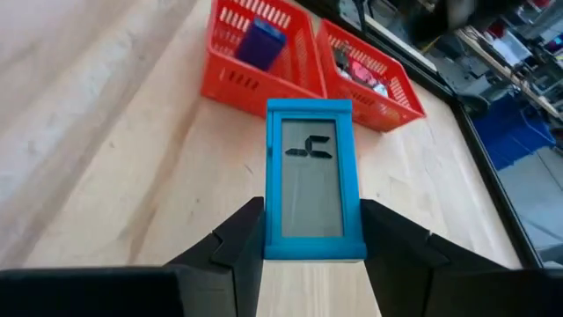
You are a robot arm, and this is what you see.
(1) Measure how much further back the surface at [494, 94] is relative to the surface at [40, 248]. Roughly is fine.
Solution: 2484 millimeters.
(2) How much greater is the camera distance to the surface at [189, 57] than to the surface at [274, 293]? Roughly is fine.
Solution: 83 millimeters.
(3) What's the camera depth reading for the surface at [273, 72]? Roughly is fine.
Solution: 334 millimeters.
(4) depth from camera for the surface at [43, 168]
Roughly is fine.
Solution: 163 millimeters.
(5) What's the range from the camera to the surface at [369, 167]? Roughly is fine.
Solution: 337 millimeters.
(6) Distance, the surface at [274, 293] to the surface at [40, 248]? Roughly is fine.
Solution: 137 millimeters.
(7) How far do you reckon the surface at [369, 167] is from the surface at [494, 94]? Roughly is fine.
Solution: 3021 millimeters.
